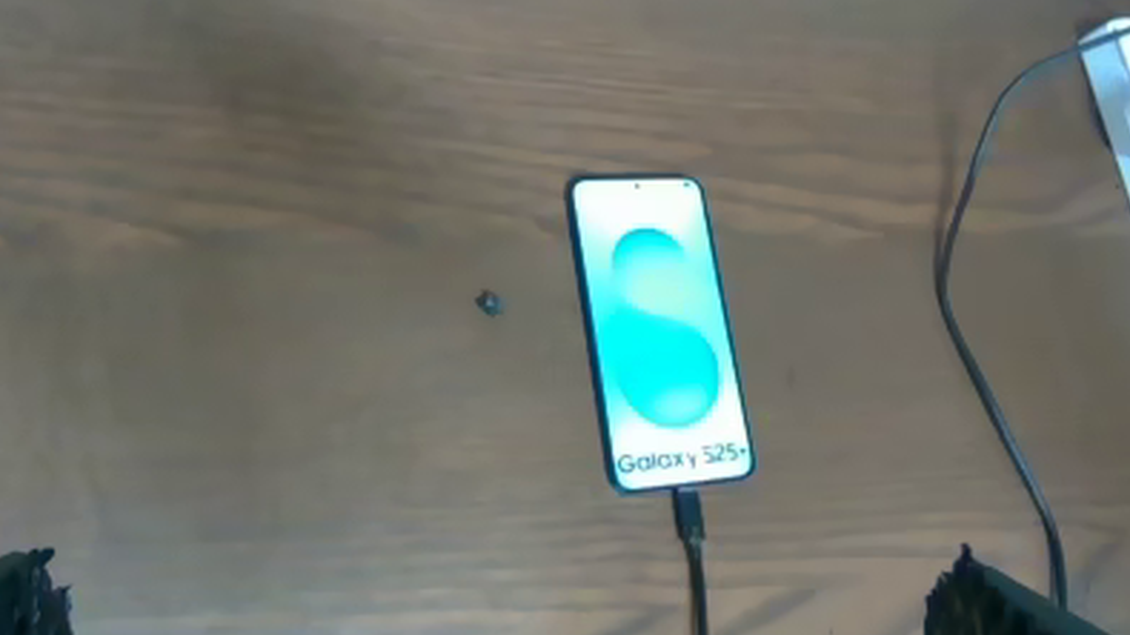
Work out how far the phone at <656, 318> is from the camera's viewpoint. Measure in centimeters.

46.7 centimeters

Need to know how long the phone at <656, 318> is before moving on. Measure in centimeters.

15.9 centimeters

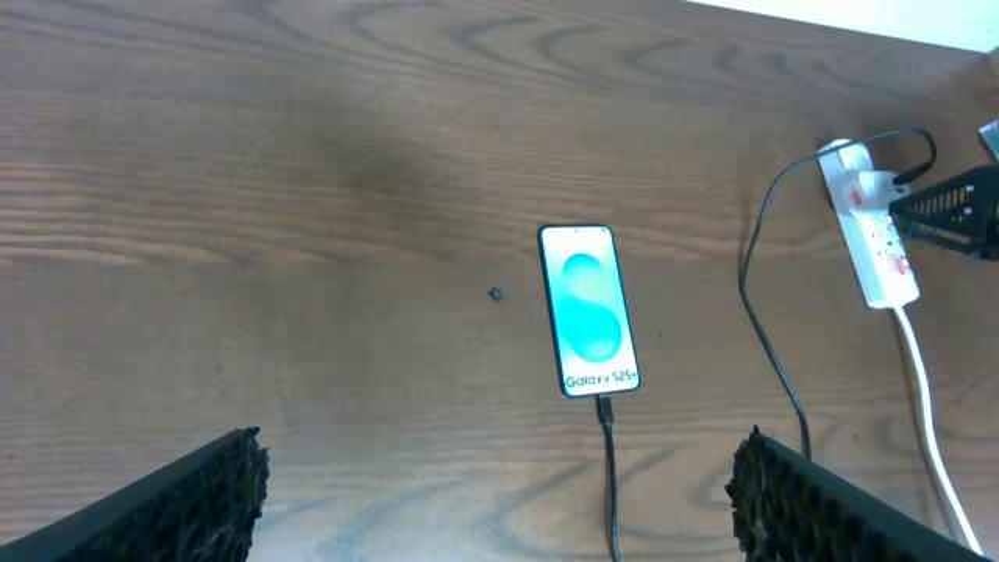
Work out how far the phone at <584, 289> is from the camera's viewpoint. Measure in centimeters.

47.1 centimeters

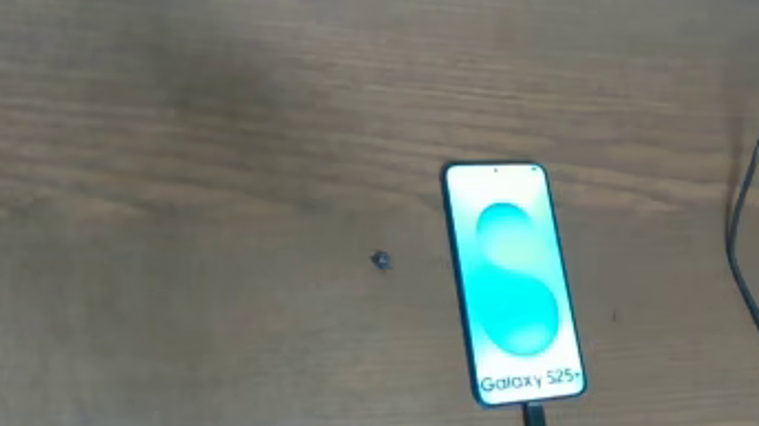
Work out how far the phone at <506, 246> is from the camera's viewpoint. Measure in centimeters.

47.2 centimeters

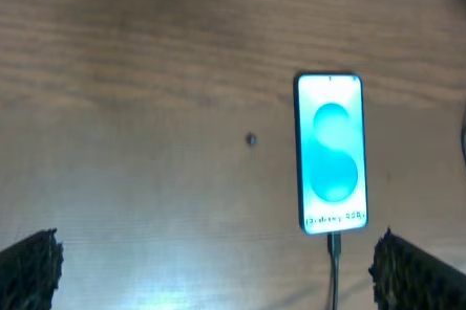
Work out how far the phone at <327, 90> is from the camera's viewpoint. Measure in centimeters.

34.4 centimeters

